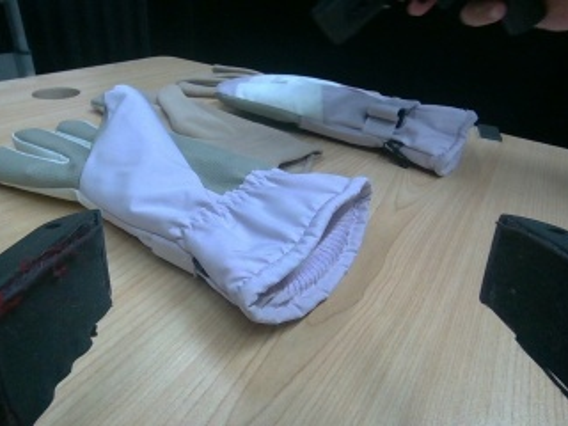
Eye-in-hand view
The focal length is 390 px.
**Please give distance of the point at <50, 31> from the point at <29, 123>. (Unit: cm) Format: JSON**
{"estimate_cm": 76.7}

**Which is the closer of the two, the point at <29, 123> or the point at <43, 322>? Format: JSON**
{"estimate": "point at <43, 322>"}

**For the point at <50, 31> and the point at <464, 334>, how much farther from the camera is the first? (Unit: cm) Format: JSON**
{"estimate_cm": 73.7}

